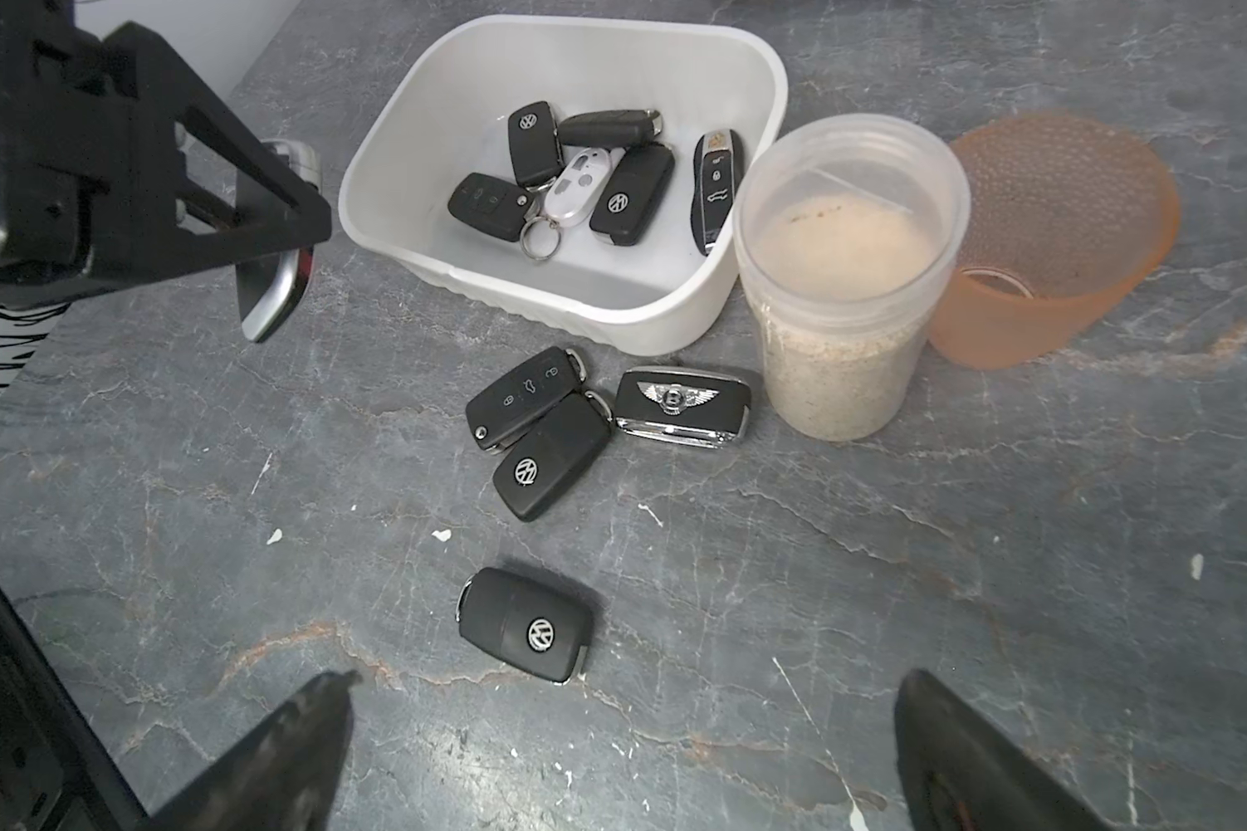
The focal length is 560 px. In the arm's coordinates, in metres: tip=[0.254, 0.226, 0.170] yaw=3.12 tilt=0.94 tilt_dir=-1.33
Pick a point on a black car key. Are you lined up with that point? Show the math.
Black car key: at (520, 623)
Going straight down, the gripper lands at: (755, 659)
Error right in the image ≈ -0.100 m
Error up in the image ≈ 0.013 m
Image right, in the arm's axes = (cos(yaw), sin(yaw)) = (cos(3.12), sin(3.12)) = (-1.000, 0.022)
Image up, in the arm's axes = (-sin(yaw), cos(yaw)) = (-0.022, -1.000)
Move = error right · image right + error up · image up = -0.100 · (-1.000, 0.022) + 0.013 · (-0.022, -1.000) = (0.100, -0.015) m
Target = tip + move = (0.254, 0.226) + (0.100, -0.015) = (0.354, 0.211) m
Length of the move = √(0.100² + (-0.015)²) = 0.101 m
Lined up (within 0.02 m)? 0.101 ≥ 0.02, so no
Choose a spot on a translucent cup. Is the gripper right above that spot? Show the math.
Translucent cup: at (853, 204)
Going straight down, the gripper lands at: (755, 659)
Error right in the image ≈ 0.054 m
Error up in the image ≈ 0.117 m
Image right, in the arm's axes = (cos(yaw), sin(yaw)) = (cos(3.12), sin(3.12)) = (-1.000, 0.022)
Image up, in the arm's axes = (-sin(yaw), cos(yaw)) = (-0.022, -1.000)
Move = error right · image right + error up · image up = 0.054 · (-1.000, 0.022) + 0.117 · (-0.022, -1.000) = (-0.057, -0.116) m
Target = tip + move = (0.254, 0.226) + (-0.057, -0.116) = (0.197, 0.110) m
Length of the move = √((-0.057)² + (-0.116)²) = 0.129 m
Lined up (within 0.02 m)? 0.129 ≥ 0.02, so no
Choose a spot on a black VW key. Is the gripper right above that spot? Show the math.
Black VW key: at (637, 187)
Going straight down, the gripper lands at: (755, 659)
Error right in the image ≈ -0.046 m
Error up in the image ≈ 0.233 m
Image right, in the arm's axes = (cos(yaw), sin(yaw)) = (cos(3.12), sin(3.12)) = (-1.000, 0.022)
Image up, in the arm's axes = (-sin(yaw), cos(yaw)) = (-0.022, -1.000)
Move = error right · image right + error up · image up = -0.046 · (-1.000, 0.022) + 0.233 · (-0.022, -1.000) = (0.041, -0.234) m
Target = tip + move = (0.254, 0.226) + (0.041, -0.234) = (0.295, -0.008) m
Length of the move = √(0.041² + (-0.234)²) = 0.238 m
Lined up (within 0.02 m)? 0.238 ≥ 0.02, so no
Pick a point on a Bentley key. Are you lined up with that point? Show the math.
Bentley key: at (720, 152)
Going straight down, the gripper lands at: (755, 659)
Error right in the image ≈ 0.005 m, ignoring height (the point only appears left of the landing spot because of the viewpoint)
Error up in the image ≈ 0.242 m
Image right, in the arm's axes = (cos(yaw), sin(yaw)) = (cos(3.12), sin(3.12)) = (-1.000, 0.022)
Image up, in the arm's axes = (-sin(yaw), cos(yaw)) = (-0.022, -1.000)
Move = error right · image right + error up · image up = 0.005 · (-1.000, 0.022) + 0.242 · (-0.022, -1.000) = (-0.010, -0.242) m
Target = tip + move = (0.254, 0.226) + (-0.010, -0.242) = (0.244, -0.016) m
Length of the move = √((-0.010)² + (-0.242)²) = 0.242 m
Lined up (within 0.02 m)? 0.242 ≥ 0.02, so no
